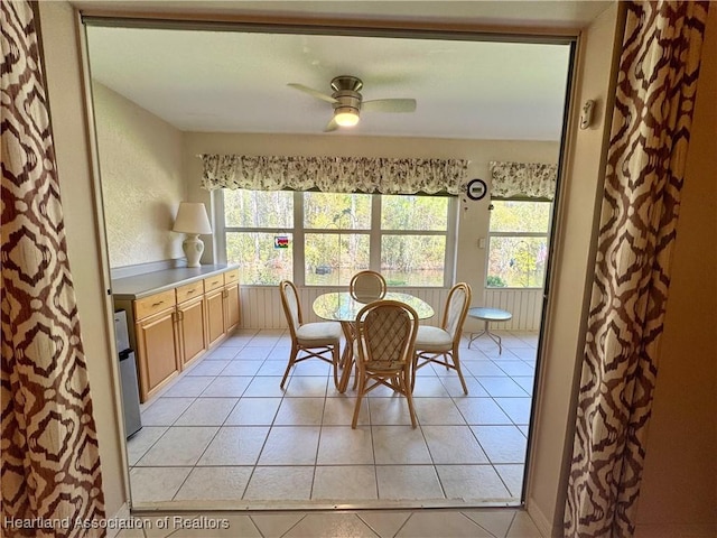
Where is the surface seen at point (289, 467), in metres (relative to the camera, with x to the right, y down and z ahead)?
(-0.38, 1.08, 1.64)

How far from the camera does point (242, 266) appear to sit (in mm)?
3836

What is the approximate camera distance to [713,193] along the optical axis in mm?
997

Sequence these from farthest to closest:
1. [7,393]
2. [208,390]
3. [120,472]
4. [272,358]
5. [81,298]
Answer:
[272,358] → [208,390] → [120,472] → [81,298] → [7,393]

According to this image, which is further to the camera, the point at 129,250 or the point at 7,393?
the point at 129,250

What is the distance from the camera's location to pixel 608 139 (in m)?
1.00

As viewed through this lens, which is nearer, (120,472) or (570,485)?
(570,485)

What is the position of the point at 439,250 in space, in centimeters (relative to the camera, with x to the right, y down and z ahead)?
(105, -24, 389)

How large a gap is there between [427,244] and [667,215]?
2.94m

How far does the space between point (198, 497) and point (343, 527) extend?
2.38 ft

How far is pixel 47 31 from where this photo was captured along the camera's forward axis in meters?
0.99

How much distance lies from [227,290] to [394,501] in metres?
2.73

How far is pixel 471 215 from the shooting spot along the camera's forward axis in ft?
12.3

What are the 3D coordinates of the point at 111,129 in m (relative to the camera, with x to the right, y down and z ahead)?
(-2.03, -1.14, 2.47)

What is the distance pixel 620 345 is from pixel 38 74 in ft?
6.43

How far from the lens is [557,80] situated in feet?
7.02

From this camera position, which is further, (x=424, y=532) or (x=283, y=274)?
(x=283, y=274)

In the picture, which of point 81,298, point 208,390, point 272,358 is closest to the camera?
point 81,298

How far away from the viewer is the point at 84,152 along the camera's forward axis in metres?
1.11

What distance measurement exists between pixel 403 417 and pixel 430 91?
2.46 metres

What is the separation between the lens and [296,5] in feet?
3.45

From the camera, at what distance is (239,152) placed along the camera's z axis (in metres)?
3.56

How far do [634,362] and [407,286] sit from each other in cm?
293
